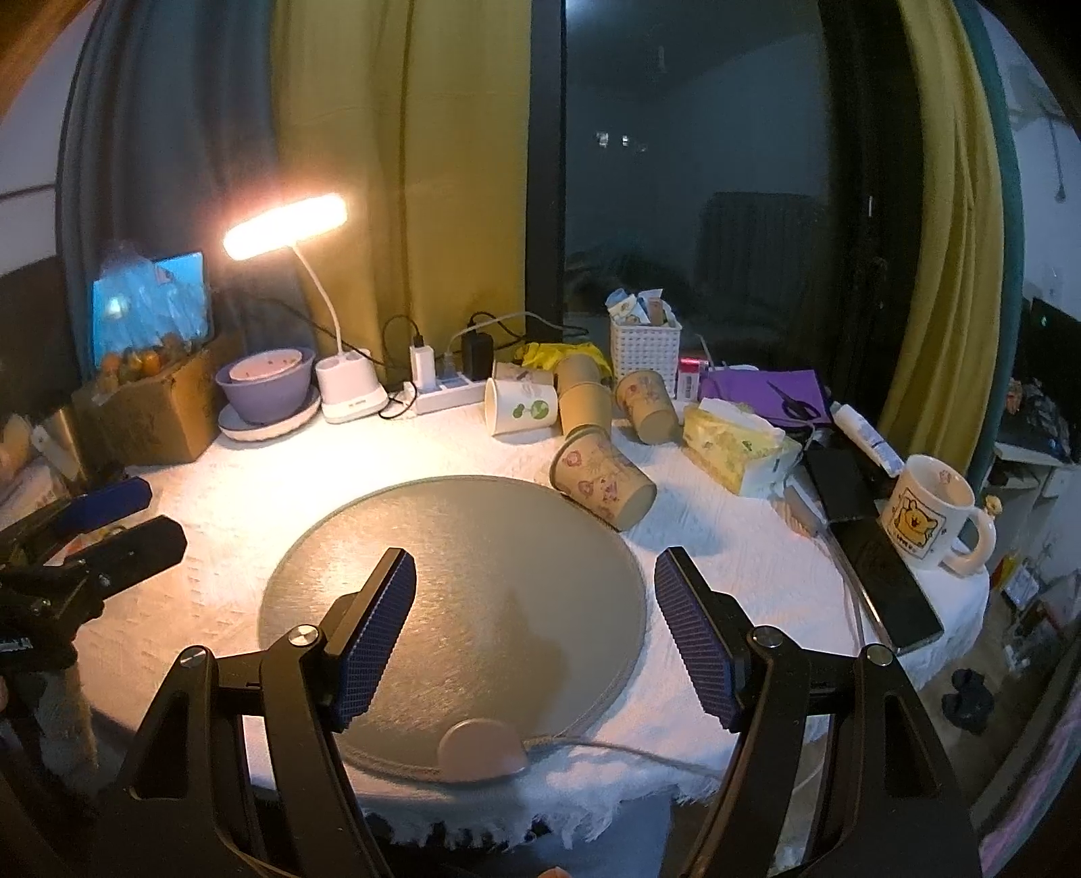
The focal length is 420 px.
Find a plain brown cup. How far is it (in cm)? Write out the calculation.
Location: (643, 398)
Endpoints: (628, 416), (670, 399)
Span in pixels = √((670 − 628)² + (416 − 399)²) = 45 px
Physical span ≈ 5.6 cm
Depth = focal length × physical span / span in pixels = 420 × 5.6 / 45 = 52.3 cm
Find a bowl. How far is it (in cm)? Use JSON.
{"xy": [264, 400], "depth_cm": 49.5}
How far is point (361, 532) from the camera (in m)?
0.367
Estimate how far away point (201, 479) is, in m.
0.414
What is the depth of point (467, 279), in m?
0.588
